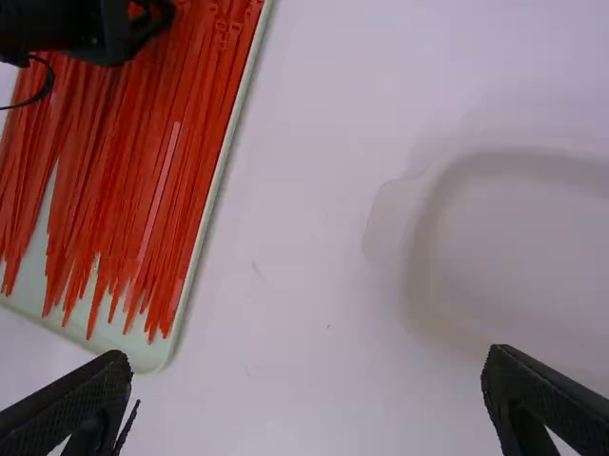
Distance from camera: which is greater, the surface at <5, 199> or the white dish at <514, 257>? Write 'NOT_FOUND' for anything that's not in the picture. Answer: The surface at <5, 199>.
